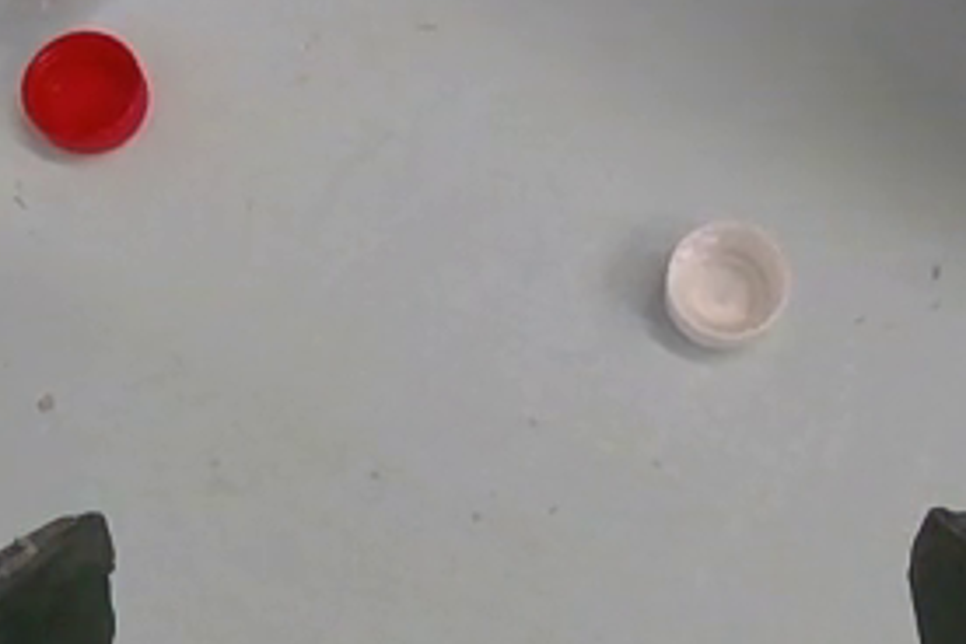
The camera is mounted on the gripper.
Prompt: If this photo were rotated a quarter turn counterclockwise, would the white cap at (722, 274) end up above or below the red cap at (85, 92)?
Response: above

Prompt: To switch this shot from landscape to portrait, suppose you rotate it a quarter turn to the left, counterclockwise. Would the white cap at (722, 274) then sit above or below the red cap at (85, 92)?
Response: above

